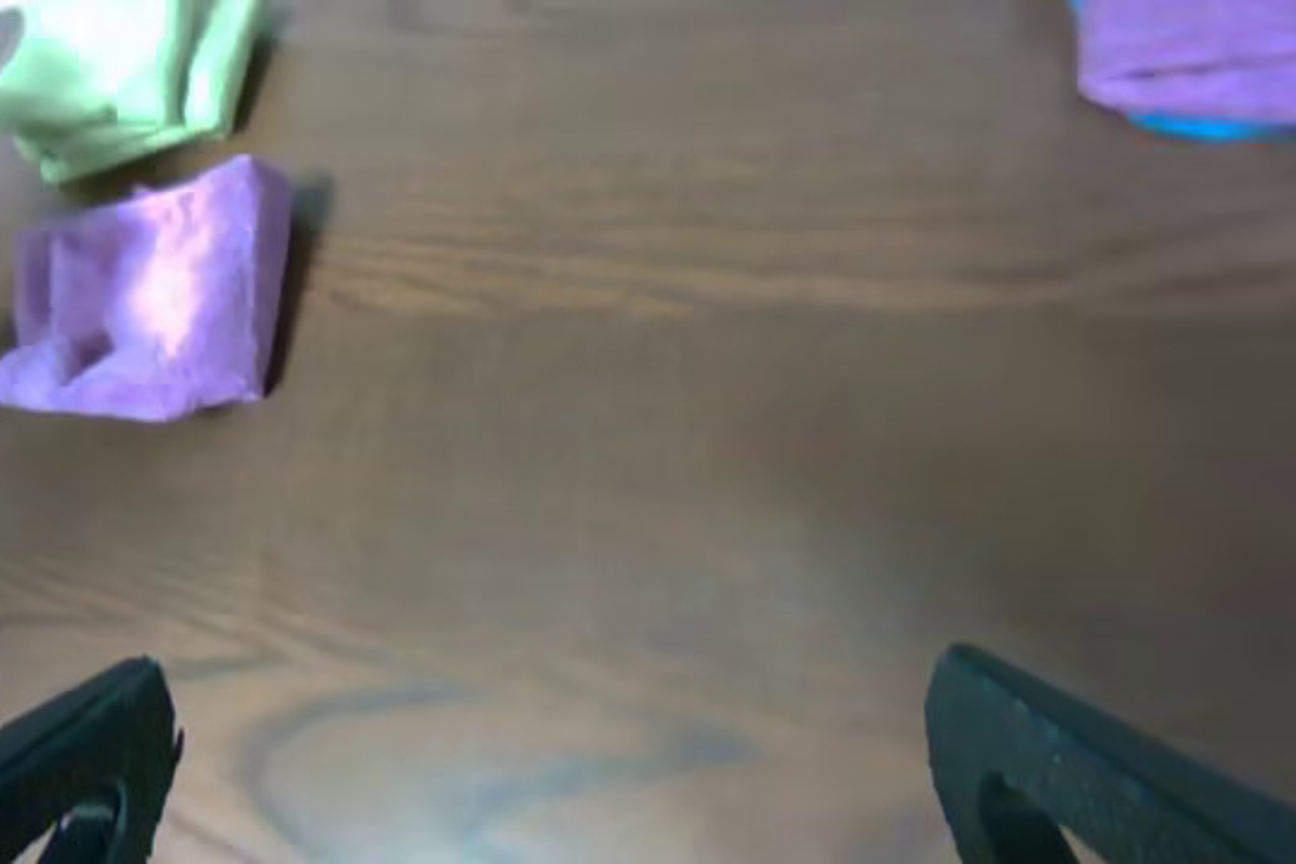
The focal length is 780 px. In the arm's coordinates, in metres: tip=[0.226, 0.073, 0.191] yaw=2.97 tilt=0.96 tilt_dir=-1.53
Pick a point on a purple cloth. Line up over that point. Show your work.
Purple cloth: at (147, 274)
Going straight down, the gripper lands at: (706, 804)
Error right in the picture ~ -0.274 m
Error up in the picture ~ 0.263 m
Picture right, in the arm's axes = (cos(yaw), sin(yaw)) = (cos(2.97), sin(2.97)) = (-0.985, 0.171)
Picture up, in the arm's axes = (-sin(yaw), cos(yaw)) = (-0.171, -0.985)
Move = error right * picture right + error up * picture up = -0.274 * (-0.985, 0.171) + 0.263 * (-0.171, -0.985) = (0.225, -0.306) m
Goal = tip + move = (0.226, 0.073) + (0.225, -0.306) = (0.451, -0.233) m
Distance to move = sqrt(0.225**2 + (-0.306)**2) = 0.380 m
Already lined up (within 0.02 m)? 0.380 >= 0.02, so no
